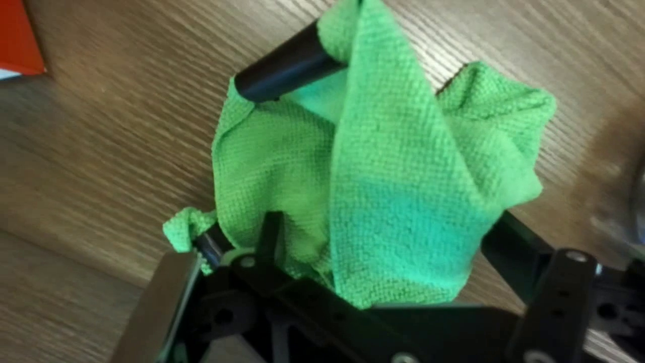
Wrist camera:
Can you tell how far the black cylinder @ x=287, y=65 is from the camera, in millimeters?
122 mm.

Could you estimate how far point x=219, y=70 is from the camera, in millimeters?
155 mm.

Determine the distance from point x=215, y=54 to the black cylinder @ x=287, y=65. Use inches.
1.9 in.

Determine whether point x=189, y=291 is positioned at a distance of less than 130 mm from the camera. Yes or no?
Yes.

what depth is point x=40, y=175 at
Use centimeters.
15.6 cm.

